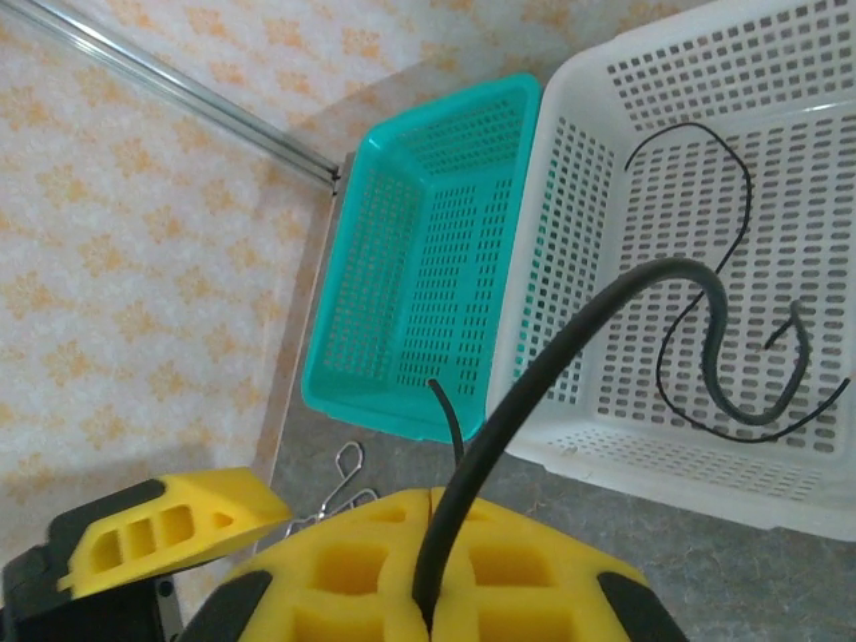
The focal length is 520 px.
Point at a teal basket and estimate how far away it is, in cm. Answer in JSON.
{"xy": [415, 286], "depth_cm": 66.5}
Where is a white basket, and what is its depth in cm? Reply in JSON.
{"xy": [759, 72], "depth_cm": 40.2}
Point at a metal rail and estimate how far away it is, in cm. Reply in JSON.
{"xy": [67, 23], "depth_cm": 63.0}
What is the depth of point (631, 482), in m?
0.332
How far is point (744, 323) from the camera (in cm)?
40.1
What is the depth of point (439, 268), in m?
0.645
